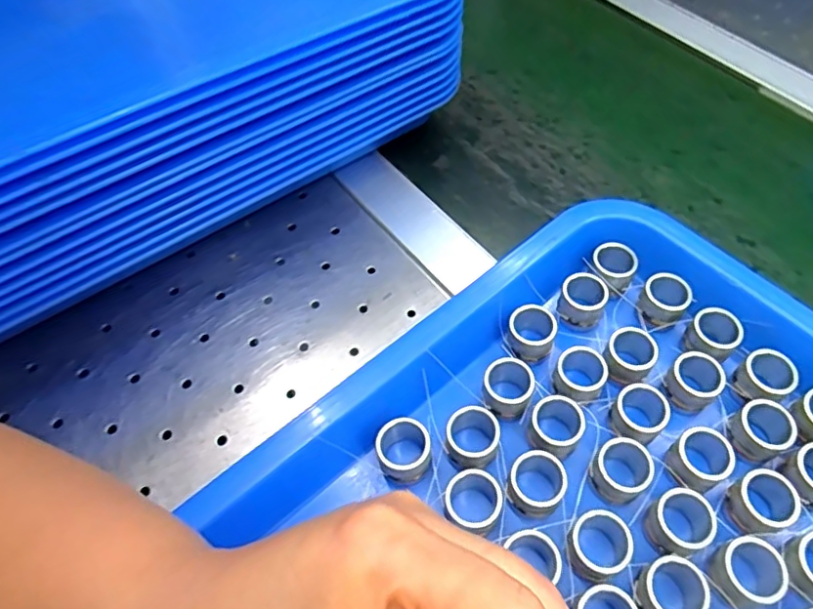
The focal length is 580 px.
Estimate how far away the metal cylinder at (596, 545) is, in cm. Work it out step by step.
Edge pixels: (600, 509), (600, 582)
Real span ~ 3.1 cm
Span in the image = 582 - 509 = 73 px
Depth = focal length * real span / span in the image = 580 * 3.1 / 73 = 24.6 cm
